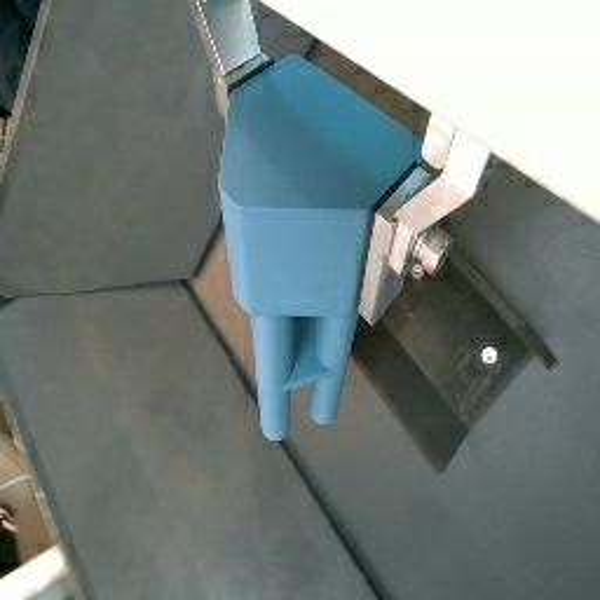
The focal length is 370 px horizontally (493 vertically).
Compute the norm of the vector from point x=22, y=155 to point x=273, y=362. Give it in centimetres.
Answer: The distance is about 35.9 centimetres.
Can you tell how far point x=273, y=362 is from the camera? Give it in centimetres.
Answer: 17.3 centimetres or so.
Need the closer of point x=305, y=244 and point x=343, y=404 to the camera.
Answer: Point x=305, y=244, it seems.
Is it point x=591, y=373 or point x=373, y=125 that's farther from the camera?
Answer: Point x=591, y=373, I'd say.
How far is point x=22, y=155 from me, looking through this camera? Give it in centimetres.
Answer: Estimated at 37.1 centimetres.
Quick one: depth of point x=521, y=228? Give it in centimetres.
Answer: The depth is 28.2 centimetres.
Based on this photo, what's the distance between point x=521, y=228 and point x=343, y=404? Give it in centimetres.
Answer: They're about 19.2 centimetres apart.
